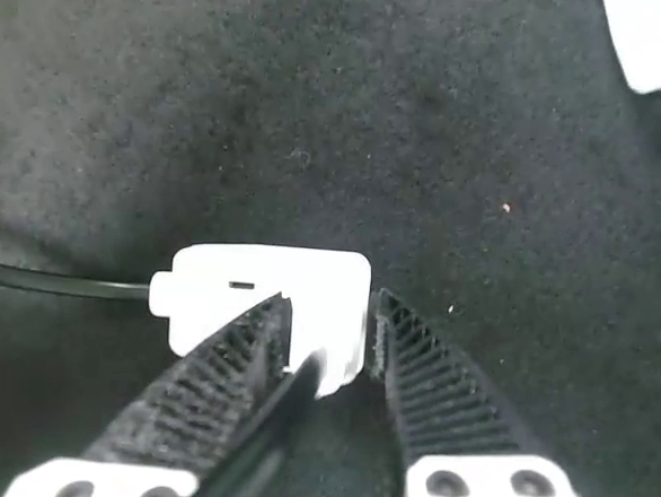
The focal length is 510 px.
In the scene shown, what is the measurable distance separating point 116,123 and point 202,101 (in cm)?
2.5

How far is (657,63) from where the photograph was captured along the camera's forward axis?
0.120 m

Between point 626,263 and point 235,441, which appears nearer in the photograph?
point 235,441

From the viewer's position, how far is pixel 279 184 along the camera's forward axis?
13.9 cm

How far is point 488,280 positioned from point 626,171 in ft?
0.148

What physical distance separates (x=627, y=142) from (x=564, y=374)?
63mm

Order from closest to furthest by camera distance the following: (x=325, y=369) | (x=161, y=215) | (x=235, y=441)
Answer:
(x=235, y=441), (x=325, y=369), (x=161, y=215)

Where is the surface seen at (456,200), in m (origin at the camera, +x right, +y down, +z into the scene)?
(0.034, -0.013, 0.137)

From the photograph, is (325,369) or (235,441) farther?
(325,369)

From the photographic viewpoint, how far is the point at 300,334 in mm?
125

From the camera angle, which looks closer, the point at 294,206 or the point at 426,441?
the point at 426,441

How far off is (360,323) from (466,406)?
4.0 cm

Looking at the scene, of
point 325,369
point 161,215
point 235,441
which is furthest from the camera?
point 161,215

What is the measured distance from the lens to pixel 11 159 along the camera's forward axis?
144mm

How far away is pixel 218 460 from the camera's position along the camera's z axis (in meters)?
0.079

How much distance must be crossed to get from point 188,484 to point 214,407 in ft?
0.058

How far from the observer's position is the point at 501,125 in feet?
0.442

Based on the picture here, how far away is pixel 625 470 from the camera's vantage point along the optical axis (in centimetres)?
13.7

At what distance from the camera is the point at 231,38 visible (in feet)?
0.453

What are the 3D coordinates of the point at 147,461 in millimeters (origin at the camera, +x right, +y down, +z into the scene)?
(-28, 32, 78)

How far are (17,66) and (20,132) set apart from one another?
18 millimetres

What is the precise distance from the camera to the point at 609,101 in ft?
0.436

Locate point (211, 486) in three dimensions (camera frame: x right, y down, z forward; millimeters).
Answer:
(-17, 35, 76)
